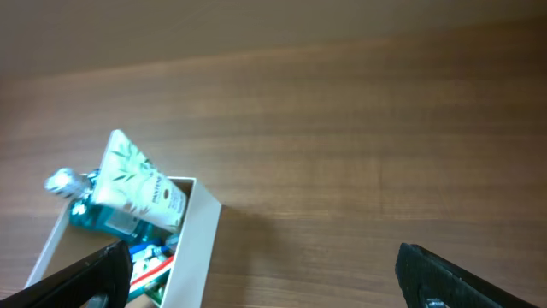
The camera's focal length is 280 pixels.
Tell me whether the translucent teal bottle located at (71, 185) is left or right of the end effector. left
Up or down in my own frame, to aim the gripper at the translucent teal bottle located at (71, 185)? down
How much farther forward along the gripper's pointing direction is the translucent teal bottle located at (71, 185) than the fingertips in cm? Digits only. 19.0
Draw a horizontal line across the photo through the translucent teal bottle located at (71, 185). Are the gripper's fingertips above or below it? below
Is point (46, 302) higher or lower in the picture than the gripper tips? lower
